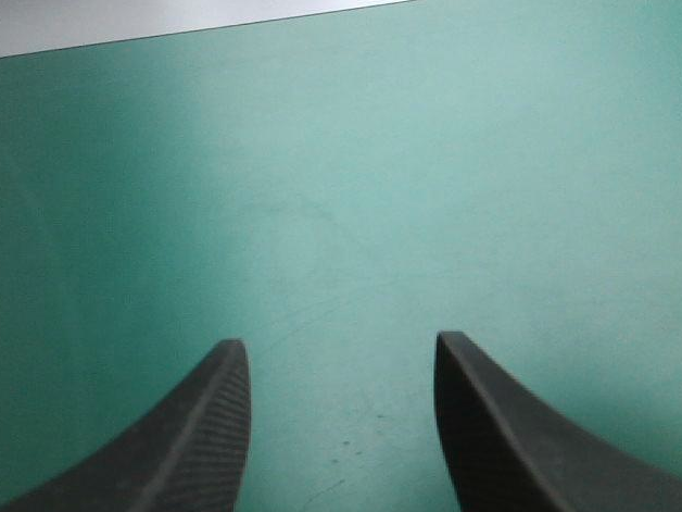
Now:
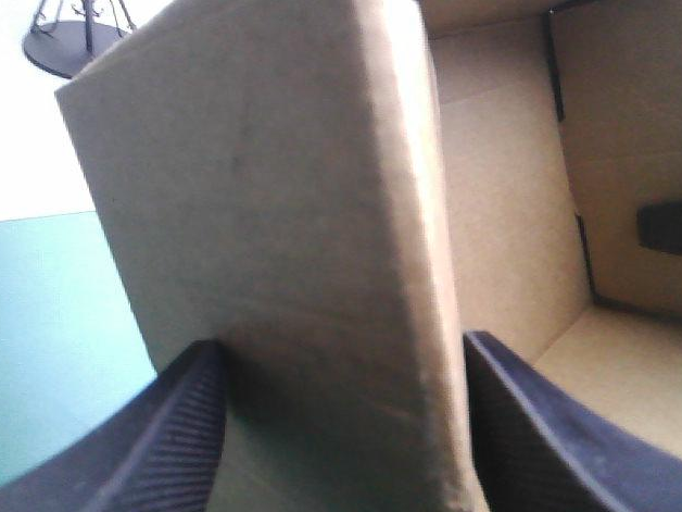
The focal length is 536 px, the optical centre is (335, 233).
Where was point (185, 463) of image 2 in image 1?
on the gripper
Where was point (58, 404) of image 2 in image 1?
[294, 192]
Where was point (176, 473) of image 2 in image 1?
on the gripper
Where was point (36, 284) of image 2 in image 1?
[260, 85]
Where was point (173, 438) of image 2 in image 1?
on the gripper
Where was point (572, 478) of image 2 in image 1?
on the gripper
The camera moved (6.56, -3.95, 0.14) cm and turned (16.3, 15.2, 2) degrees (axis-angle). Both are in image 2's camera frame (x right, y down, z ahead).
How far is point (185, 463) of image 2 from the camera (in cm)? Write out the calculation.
Same point in image 1: it moves with the camera, so can't triangulate
Estimated depth ≈ 9.2 cm
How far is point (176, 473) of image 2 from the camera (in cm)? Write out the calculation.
Same point in image 1: it moves with the camera, so can't triangulate
Estimated depth ≈ 8.8 cm
